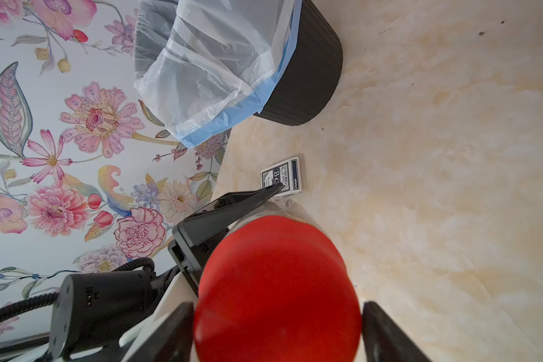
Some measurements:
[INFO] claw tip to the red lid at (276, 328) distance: 11 mm.
